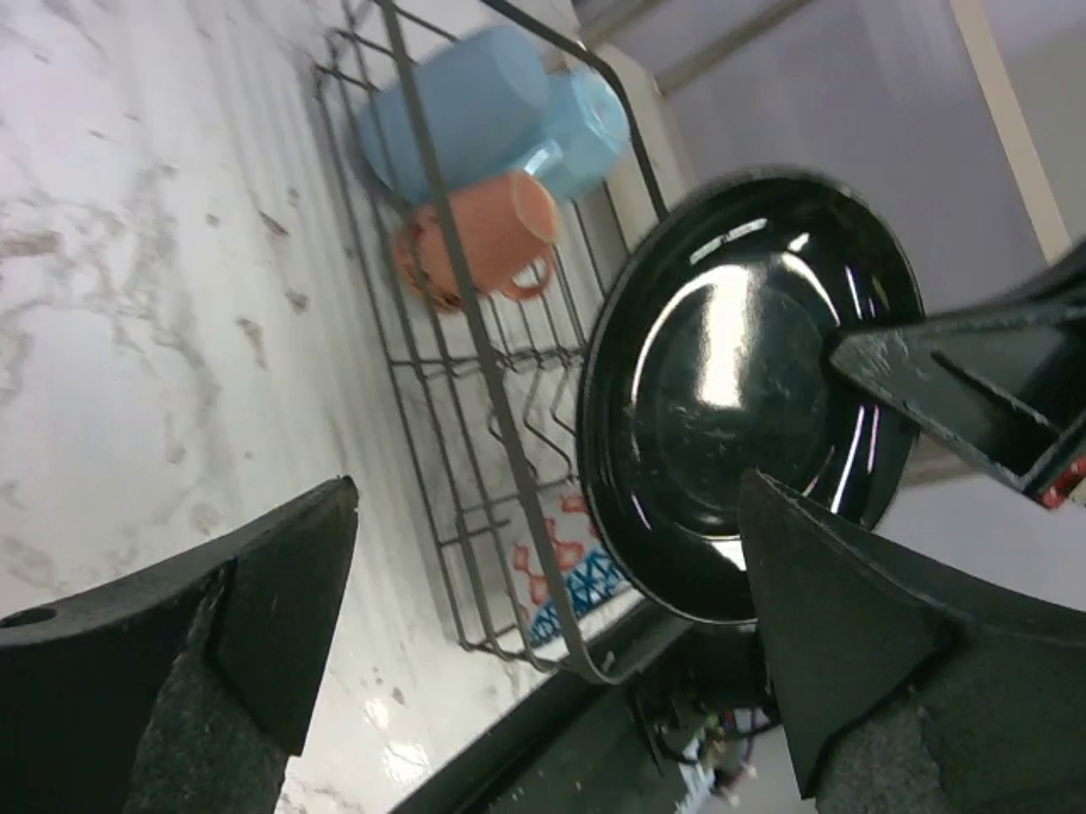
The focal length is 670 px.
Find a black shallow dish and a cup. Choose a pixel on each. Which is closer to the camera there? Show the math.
Black shallow dish: pixel (706, 385), depth ≈ 22.9 cm
Cup: pixel (506, 216), depth ≈ 36.7 cm
Comparison: 22.9 < 36.7
Answer: black shallow dish
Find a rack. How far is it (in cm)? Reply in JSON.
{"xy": [526, 355], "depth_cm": 52.1}
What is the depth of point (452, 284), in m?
0.395
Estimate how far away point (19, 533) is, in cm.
24.7
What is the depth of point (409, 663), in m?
0.361
